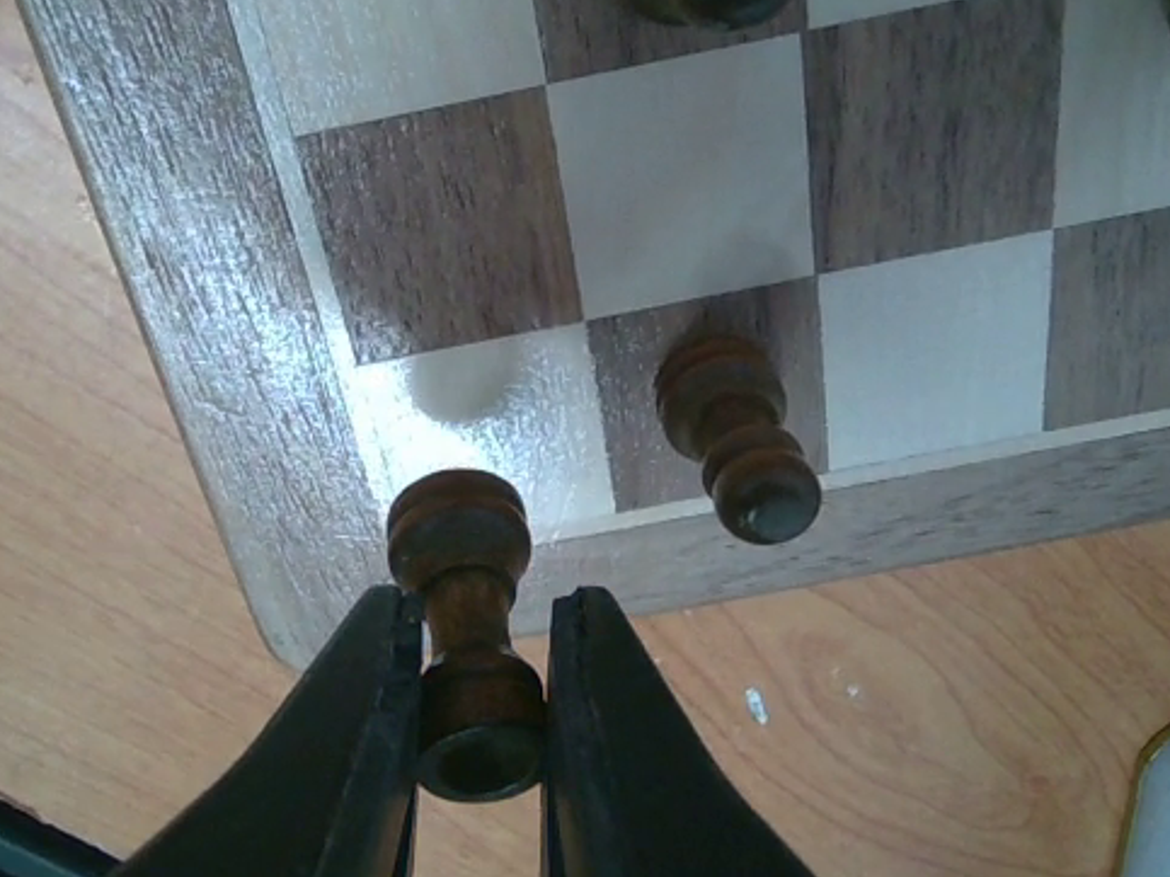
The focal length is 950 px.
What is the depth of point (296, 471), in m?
0.13
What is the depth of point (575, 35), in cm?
10.6
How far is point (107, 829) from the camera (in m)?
0.19
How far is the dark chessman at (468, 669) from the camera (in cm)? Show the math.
Physical size ~ 3.4 cm
Edge pixels: (452, 470), (480, 800)
Size in pixels = sqrt((480 - 452)**2 + (800 - 470)**2) = 331 px
Distance from the camera = focal length * physical size / size in pixels = 950 * 3.4 / 331 = 9.8 cm
